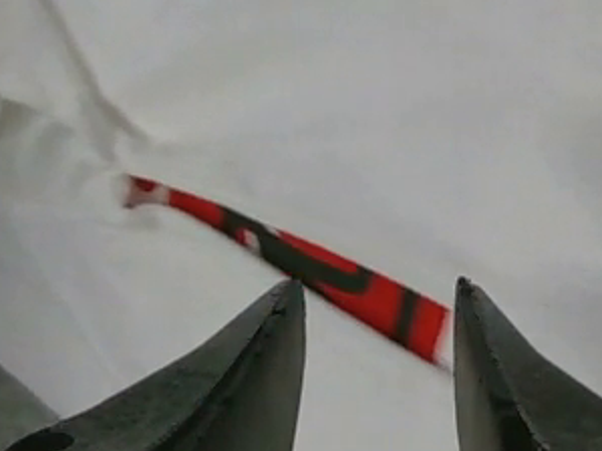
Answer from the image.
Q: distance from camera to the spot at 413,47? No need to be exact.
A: Somewhere near 22 centimetres.
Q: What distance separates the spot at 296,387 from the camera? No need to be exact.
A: It's about 15 centimetres away.
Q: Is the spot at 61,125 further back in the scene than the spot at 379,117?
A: yes
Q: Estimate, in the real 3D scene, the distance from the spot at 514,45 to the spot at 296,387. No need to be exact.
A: Roughly 11 centimetres.
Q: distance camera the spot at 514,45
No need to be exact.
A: About 20 centimetres from the camera.
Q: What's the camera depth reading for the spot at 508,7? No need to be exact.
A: Roughly 20 centimetres.
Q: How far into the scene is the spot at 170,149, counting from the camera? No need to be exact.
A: Depth: 29 centimetres.
